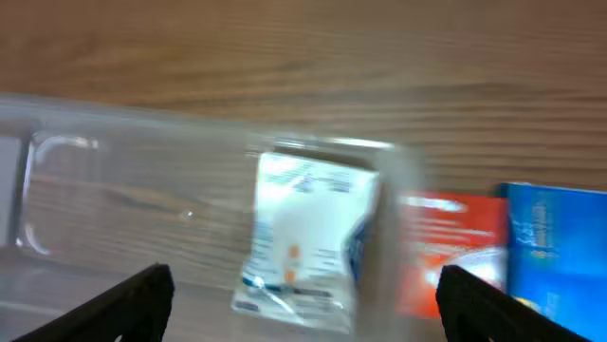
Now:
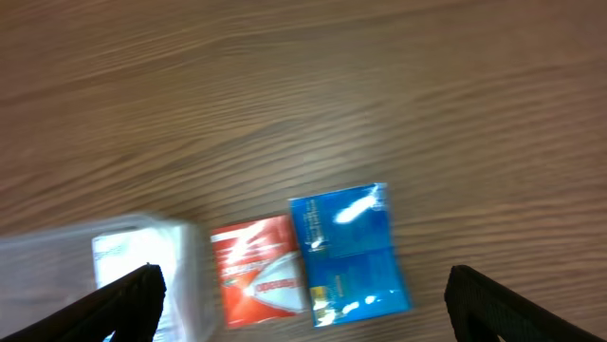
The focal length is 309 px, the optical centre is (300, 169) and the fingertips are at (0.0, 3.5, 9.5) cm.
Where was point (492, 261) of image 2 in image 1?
out of view
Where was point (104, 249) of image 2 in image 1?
[278, 172]
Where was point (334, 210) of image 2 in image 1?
[572, 214]
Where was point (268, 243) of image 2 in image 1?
[470, 227]
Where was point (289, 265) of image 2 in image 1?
[491, 262]
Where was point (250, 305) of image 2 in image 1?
[427, 294]
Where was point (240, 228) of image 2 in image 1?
[436, 198]
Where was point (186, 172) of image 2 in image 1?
[366, 107]
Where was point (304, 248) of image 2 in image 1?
[517, 247]
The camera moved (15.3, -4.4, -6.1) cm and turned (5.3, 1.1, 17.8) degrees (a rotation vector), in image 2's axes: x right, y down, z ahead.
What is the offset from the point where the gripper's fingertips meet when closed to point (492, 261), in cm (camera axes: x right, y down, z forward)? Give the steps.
In image 1: out of view, so can't triangulate
Depth ≈ 28.1 cm
Right of the camera ≈ 17.7 cm
Down from the camera ≈ 8.5 cm
From the fingertips = (right, down, depth) − fingertips = (17.7, 8.5, 28.1) − (0.0, 3.5, 9.5) = (17.7, 5.0, 18.6) cm
Between the fingers? no
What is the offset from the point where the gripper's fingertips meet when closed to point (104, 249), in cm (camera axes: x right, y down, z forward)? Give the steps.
In image 1: (278, 172)
Lens distortion: small
Corrected for the turn = (278, 172) rotated by (-5.3, -1.1, -17.8) degrees = (278, 208)
Disparity in x = 278 − 104 = 174 px
Pixels from centre = 278 − 300 = -22 px
Depth = (focal length × move right − pixels from centre × move ahead) / disparity = (309 × 15.3 − (-22) × (-6.1)) / 174 = (4727.7 − 134.2) / 174 = 4593.5 / 174 = 26.4 cm
Right of the camera ≈ -17.0 cm
Down from the camera ≈ 6.9 cm
From the fingertips = (right, down, depth) − fingertips = (-17.0, 6.9, 26.4) − (0.0, 3.5, 9.5) = (-17.0, 3.4, 16.9) cm
Between the fingers? no
